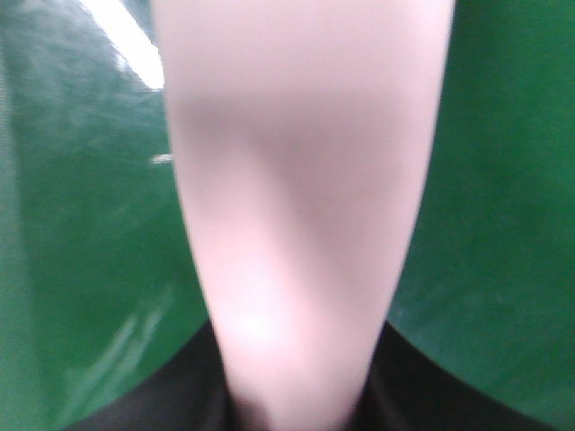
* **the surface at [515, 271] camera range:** 18.8 cm
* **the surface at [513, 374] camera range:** 20.3 cm
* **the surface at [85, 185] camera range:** 17.2 cm
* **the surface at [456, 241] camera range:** 18.2 cm
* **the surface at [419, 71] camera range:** 9.1 cm
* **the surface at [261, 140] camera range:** 7.0 cm
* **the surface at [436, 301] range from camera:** 19.0 cm
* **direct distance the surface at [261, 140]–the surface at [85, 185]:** 12.6 cm
